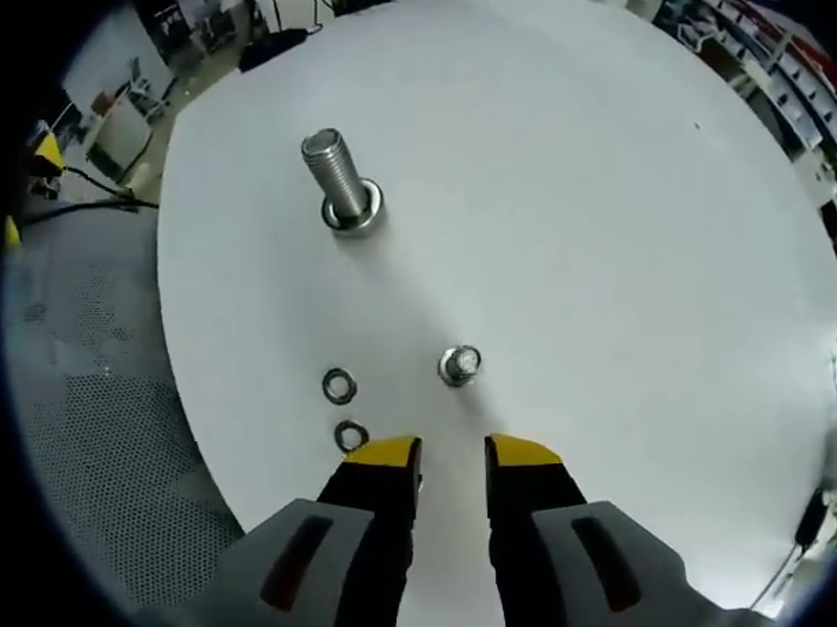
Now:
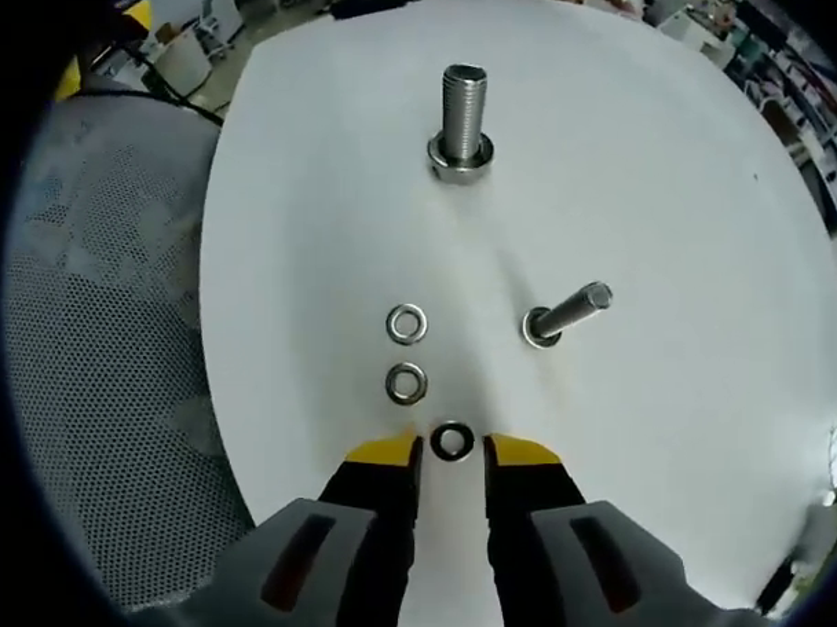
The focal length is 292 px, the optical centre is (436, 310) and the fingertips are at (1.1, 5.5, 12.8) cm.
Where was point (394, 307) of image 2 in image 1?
[326, 372]
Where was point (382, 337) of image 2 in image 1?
[320, 400]
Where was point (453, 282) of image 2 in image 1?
[371, 338]
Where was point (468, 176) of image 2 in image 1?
[365, 229]
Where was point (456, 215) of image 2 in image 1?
[362, 270]
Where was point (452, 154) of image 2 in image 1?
[343, 214]
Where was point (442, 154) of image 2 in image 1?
[336, 215]
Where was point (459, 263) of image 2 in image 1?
[373, 318]
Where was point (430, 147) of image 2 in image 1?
[324, 211]
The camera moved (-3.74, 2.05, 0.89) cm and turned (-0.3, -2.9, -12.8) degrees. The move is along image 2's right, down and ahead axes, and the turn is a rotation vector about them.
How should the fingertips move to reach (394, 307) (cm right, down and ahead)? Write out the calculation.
Match in image 1: (326, 372)
Lens distortion: too large to triangulate
Depth ≈ 14.0 cm
Right of the camera = (x - centre x) × depth / focal length = (394 - 436) × 14.0 / 292 = -2.0 cm
Down from the camera = (y - centre y) × depth / focal length = (307 - 310) × 14.0 / 292 = -0.1 cm
From the fingertips = (right, down, depth) - fingertips = (-2.0, -0.1, 14.0) - (1.1, 5.5, 12.8) = (-3.1, -5.6, 1.2) cm
Is that point where the fingertips would close? no
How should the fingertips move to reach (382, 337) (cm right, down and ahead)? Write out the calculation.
Match in image 1: (320, 400)
Lens distortion: too large to triangulate
Depth ≈ 13.6 cm
Right of the camera = (x - centre x) × depth / focal length = (382 - 436) × 13.6 / 292 = -2.5 cm
Down from the camera = (y - centre y) × depth / focal length = (337 - 310) × 13.6 / 292 = 1.3 cm
From the fingertips = (right, down, depth) - fingertips = (-2.5, 1.3, 13.6) - (1.1, 5.5, 12.8) = (-3.6, -4.2, 0.8) cm
Is that point where the fingertips would close? no
